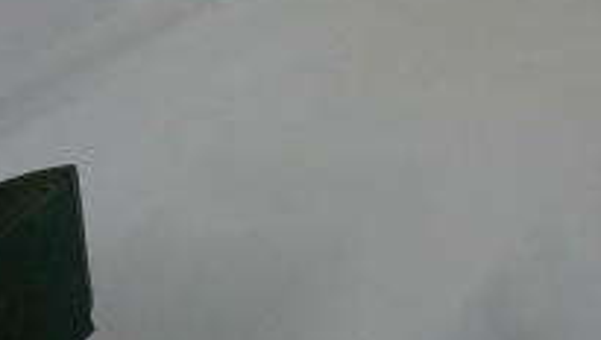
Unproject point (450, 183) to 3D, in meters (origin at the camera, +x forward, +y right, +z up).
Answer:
(0.178, 0.043, -0.004)

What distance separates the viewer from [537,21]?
240 millimetres

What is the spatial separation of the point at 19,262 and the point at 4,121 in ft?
0.371

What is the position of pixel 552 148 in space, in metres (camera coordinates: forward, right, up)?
(0.193, 0.078, 0.007)

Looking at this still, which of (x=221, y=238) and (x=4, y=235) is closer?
(x=4, y=235)

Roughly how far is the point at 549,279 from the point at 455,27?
0.107 metres

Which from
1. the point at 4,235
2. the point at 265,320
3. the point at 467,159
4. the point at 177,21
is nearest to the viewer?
the point at 4,235

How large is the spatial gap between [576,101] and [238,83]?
11.3 cm

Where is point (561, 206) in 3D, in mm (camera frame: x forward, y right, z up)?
(177, 75, -11)

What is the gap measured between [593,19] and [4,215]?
0.780 ft

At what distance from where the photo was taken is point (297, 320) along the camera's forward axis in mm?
144

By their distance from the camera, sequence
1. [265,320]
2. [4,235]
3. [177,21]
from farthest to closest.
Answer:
[177,21]
[265,320]
[4,235]

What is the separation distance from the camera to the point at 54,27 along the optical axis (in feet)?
0.663

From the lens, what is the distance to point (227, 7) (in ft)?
0.723

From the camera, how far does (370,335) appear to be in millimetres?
144

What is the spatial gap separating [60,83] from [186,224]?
6.2 centimetres

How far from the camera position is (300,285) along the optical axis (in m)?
0.151

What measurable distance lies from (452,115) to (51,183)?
0.142m

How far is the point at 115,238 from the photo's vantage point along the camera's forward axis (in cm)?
15.4

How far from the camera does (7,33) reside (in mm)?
198

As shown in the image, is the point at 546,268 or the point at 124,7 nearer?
the point at 546,268

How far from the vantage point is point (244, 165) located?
0.568 ft
